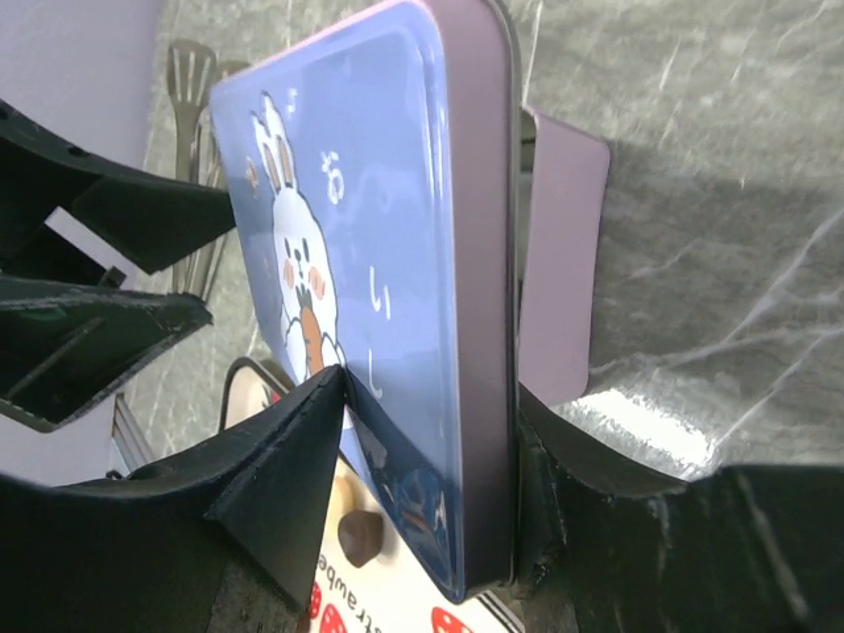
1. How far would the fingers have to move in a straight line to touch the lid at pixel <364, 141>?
7.5 centimeters.
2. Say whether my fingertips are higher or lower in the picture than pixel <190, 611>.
Higher.
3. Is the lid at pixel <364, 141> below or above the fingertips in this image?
Above.
